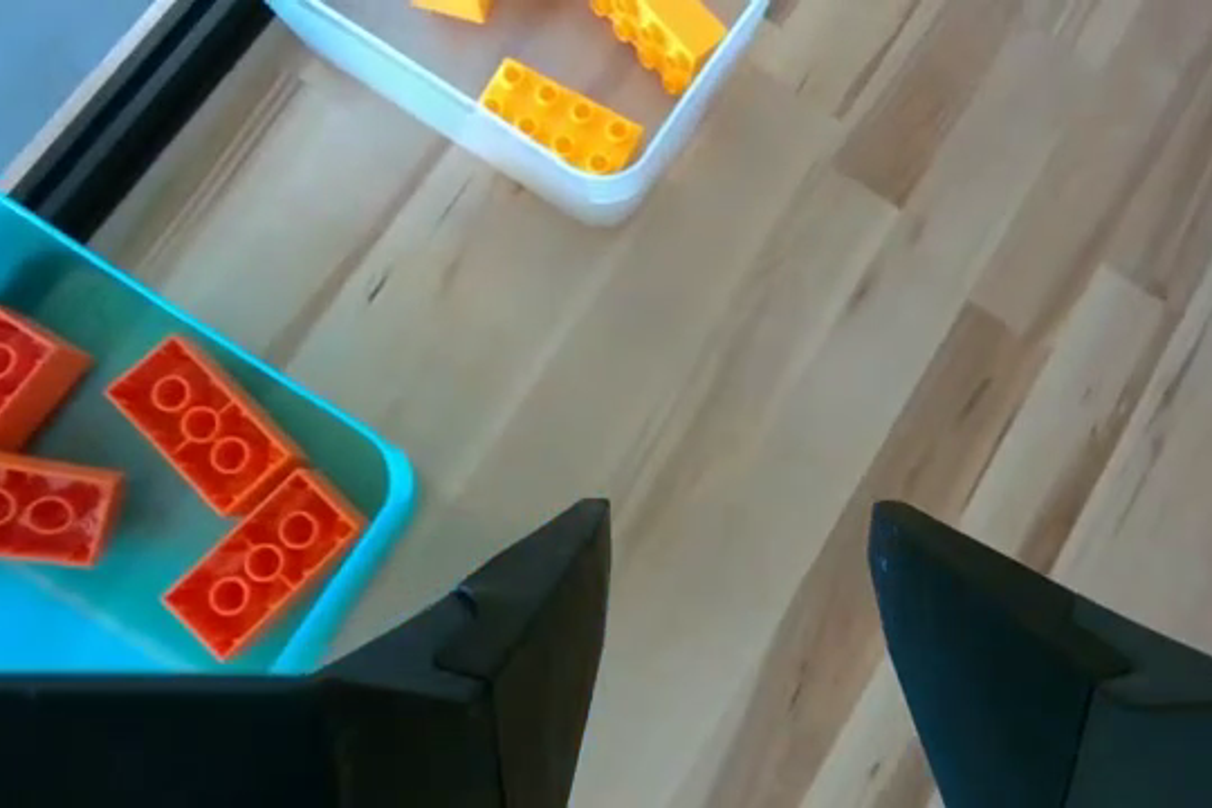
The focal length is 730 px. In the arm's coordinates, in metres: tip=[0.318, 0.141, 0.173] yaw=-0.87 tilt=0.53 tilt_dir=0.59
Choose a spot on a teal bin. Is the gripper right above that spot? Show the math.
Teal bin: at (57, 618)
Where the gripper would land: (686, 540)
Gap right in the image: about -0.237 m
Gap up in the image: about -0.028 m
Image right, in the arm's axes = (cos(yaw), sin(yaw)) = (cos(-0.87), sin(-0.87)) = (0.645, -0.764)
Image up, in the arm's axes = (-sin(yaw), cos(yaw)) = (0.764, 0.645)
Move = gap right * image right + gap up * image up = -0.237 * (0.645, -0.764) + (-0.028) * (0.764, 0.645) = (-0.174, 0.163) m
New position = tip + move = (0.318, 0.141) + (-0.174, 0.163) = (0.144, 0.304) m
Length of the move = sqrt((-0.174)^2 + 0.163^2) = 0.238 m
Lined up (within 0.02 m)? 0.238 >= 0.02, so no
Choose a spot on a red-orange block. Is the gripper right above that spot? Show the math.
Red-orange block: at (41, 503)
Where the gripper would land: (686, 540)
Gap right in the image: about -0.228 m
Gap up in the image: about 0.014 m
Image right, in the arm's axes = (cos(yaw), sin(yaw)) = (cos(-0.87), sin(-0.87)) = (0.645, -0.764)
Image up, in the arm's axes = (-sin(yaw), cos(yaw)) = (0.764, 0.645)
Move = gap right * image right + gap up * image up = -0.228 * (0.645, -0.764) + 0.014 * (0.764, 0.645) = (-0.136, 0.183) m
New position = tip + move = (0.318, 0.141) + (-0.136, 0.183) = (0.182, 0.324) m
Length of the move = sqrt((-0.136)^2 + 0.183^2) = 0.228 m
Lined up (within 0.02 m)? 0.228 >= 0.02, so no
